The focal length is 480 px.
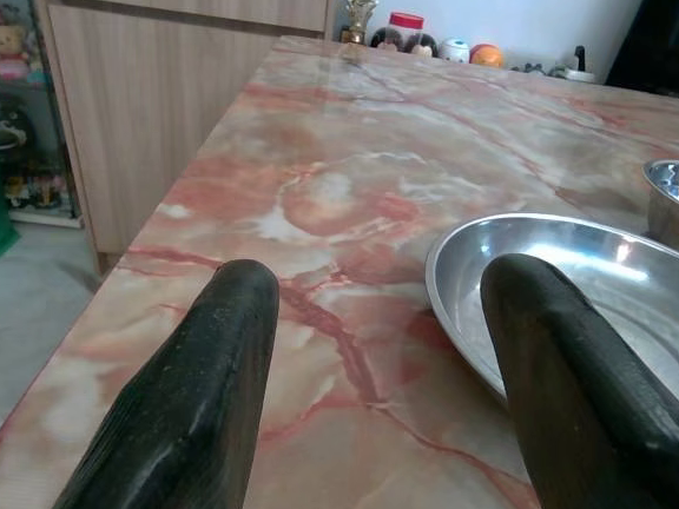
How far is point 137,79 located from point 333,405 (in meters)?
1.009

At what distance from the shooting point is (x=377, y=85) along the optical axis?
25.45 inches

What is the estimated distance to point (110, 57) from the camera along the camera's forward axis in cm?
98.0

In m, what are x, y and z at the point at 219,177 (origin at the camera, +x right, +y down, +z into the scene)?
(-0.090, -0.058, 0.359)

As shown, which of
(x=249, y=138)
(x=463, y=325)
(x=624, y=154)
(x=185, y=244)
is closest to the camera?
(x=463, y=325)

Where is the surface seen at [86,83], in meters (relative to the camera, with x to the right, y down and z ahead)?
(-0.535, -0.364, 1.012)

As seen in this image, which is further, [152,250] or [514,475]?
[152,250]

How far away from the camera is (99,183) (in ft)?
3.776

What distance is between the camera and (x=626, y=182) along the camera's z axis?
468mm

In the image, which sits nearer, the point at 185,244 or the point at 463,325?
the point at 463,325

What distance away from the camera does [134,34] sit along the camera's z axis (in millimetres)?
956

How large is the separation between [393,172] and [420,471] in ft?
0.904

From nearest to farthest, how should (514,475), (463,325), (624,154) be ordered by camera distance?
(514,475)
(463,325)
(624,154)

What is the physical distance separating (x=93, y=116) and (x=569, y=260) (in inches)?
42.15

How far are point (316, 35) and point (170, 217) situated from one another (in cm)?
76.9

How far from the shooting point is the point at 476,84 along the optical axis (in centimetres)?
73.6

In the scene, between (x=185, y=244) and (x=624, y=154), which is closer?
(x=185, y=244)

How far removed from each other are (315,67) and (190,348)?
675 mm

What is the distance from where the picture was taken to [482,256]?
0.276 m

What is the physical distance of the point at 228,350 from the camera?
0.069 meters

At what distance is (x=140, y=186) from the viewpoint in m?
1.158

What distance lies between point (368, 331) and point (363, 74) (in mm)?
538

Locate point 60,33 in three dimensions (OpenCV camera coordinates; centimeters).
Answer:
(-55.7, -44.2, 95.7)
